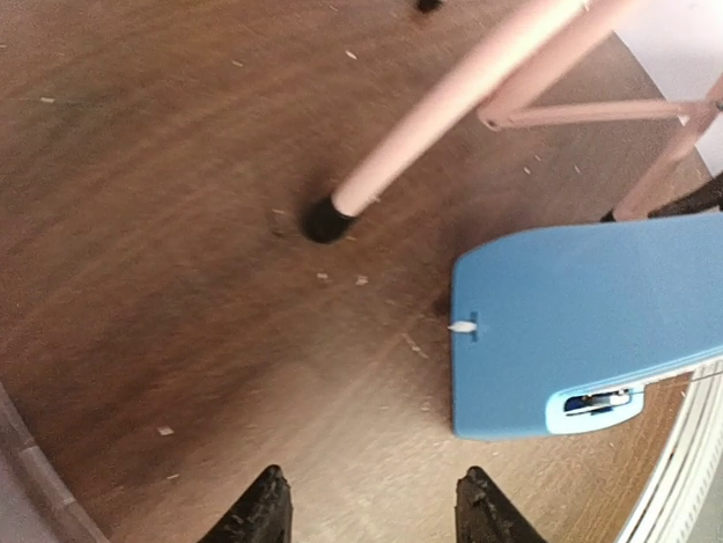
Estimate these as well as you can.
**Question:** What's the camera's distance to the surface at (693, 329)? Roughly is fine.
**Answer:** ~106 millimetres.

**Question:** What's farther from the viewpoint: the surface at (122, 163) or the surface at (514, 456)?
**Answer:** The surface at (514, 456).

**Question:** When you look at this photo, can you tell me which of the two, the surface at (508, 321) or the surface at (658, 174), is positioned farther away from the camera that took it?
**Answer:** The surface at (658, 174).

